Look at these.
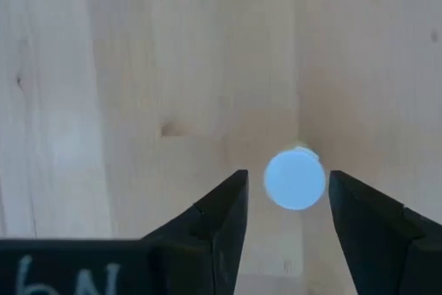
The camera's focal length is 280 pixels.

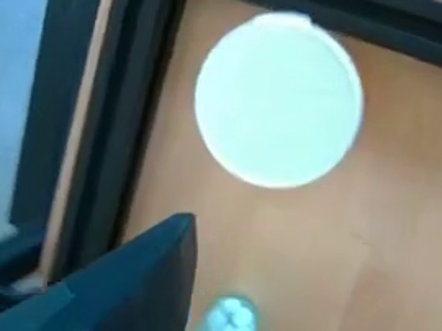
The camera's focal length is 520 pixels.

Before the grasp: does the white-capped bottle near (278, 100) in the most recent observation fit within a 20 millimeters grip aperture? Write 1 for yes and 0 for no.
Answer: 0
